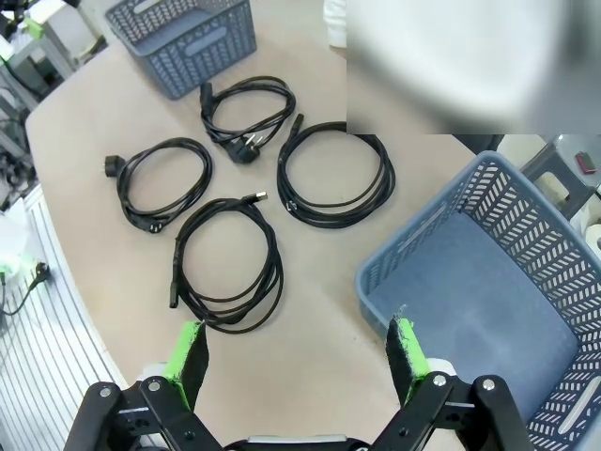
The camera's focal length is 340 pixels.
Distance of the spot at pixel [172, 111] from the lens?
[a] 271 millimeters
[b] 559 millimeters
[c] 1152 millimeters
b
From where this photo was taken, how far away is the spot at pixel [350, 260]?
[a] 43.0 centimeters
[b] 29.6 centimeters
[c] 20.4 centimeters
a
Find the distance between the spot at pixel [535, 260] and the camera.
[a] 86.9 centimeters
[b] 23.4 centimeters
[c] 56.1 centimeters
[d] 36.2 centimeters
d
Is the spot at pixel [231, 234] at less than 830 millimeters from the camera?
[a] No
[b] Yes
b
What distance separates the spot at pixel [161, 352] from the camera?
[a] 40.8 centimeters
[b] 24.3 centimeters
a
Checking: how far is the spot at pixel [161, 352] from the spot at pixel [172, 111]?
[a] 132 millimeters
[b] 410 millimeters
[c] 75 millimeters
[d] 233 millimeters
b
